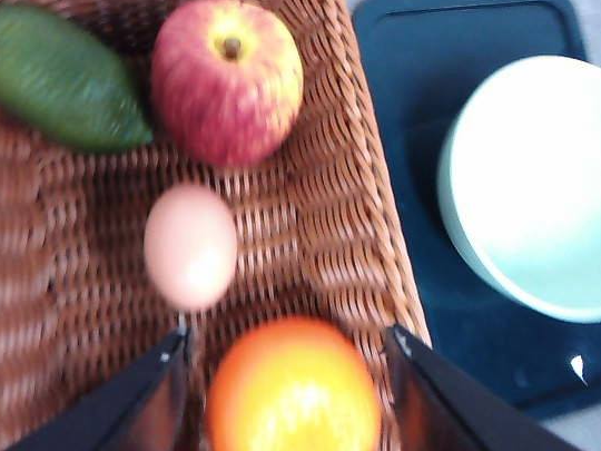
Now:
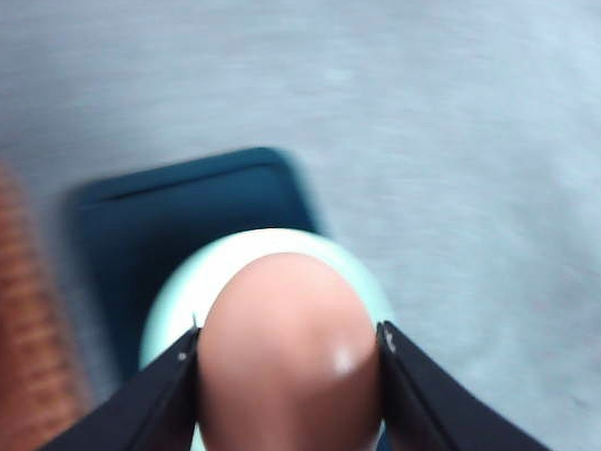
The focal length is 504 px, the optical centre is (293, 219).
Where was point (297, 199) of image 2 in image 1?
[568, 46]
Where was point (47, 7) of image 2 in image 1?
out of view
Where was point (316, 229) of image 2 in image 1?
hidden
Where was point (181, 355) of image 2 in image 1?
on the gripper
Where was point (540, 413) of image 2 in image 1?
out of view
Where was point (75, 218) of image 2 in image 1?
[359, 28]
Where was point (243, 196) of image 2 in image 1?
[513, 33]
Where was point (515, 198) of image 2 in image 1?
out of view
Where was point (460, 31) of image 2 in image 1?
out of view
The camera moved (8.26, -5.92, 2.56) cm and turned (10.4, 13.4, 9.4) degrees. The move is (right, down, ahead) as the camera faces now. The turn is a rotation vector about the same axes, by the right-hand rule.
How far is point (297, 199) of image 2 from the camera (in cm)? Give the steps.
Match in image 1: (568, 46)
Lens distortion: small
Corrected for the turn = (568, 46) rotated by (-10.4, -13.4, -9.4) degrees = (402, 125)
Shift in x = 402 - 297 = 105 px
Pixels from centre = 402 - 293 = 109 px
Depth = (focal length * move right - pixels from centre * move ahead) / shift = (504 * 8.26 - 109 * 2.56) / 105 = (4163.04 - 279.04) / 105 = 3884 / 105 = 37.0 cm
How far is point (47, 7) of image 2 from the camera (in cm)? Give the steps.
Match in image 1: out of view, so can't triangulate
Depth: about 35.9 cm
